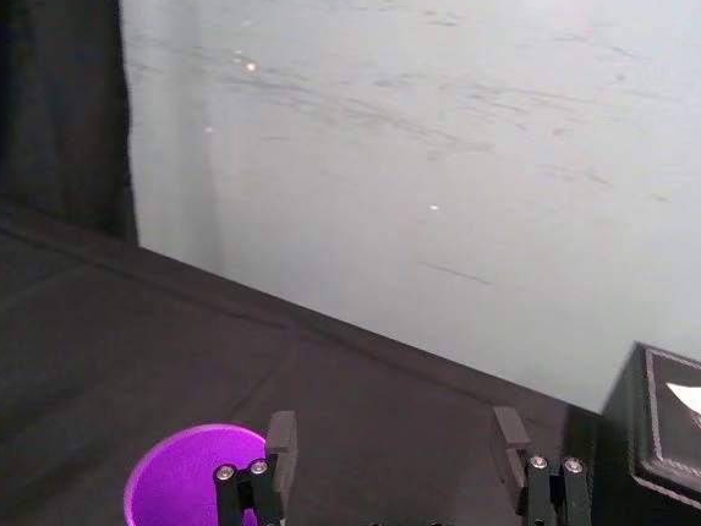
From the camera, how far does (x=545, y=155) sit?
587mm

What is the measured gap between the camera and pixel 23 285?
19.32 inches

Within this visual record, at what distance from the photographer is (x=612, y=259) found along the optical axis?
0.597 metres

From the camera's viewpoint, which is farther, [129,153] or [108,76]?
[129,153]

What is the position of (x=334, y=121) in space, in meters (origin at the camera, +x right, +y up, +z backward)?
(-0.023, 0.204, -0.700)

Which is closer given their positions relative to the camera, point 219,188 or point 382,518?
point 382,518

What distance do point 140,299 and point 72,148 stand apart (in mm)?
382

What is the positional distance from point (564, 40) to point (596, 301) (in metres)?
0.326

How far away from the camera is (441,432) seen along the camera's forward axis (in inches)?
14.76

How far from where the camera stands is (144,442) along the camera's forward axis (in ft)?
1.119

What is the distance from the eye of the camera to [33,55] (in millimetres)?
694

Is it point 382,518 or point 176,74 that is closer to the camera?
point 382,518

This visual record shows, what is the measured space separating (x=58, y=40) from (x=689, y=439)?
33.29 inches

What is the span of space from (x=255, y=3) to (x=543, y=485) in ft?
2.369

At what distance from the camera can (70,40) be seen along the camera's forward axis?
68.7cm

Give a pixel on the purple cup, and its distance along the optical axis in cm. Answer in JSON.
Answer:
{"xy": [195, 486], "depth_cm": 24.0}

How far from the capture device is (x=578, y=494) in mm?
139

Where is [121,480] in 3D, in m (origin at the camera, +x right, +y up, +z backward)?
(-0.149, -0.142, -0.314)
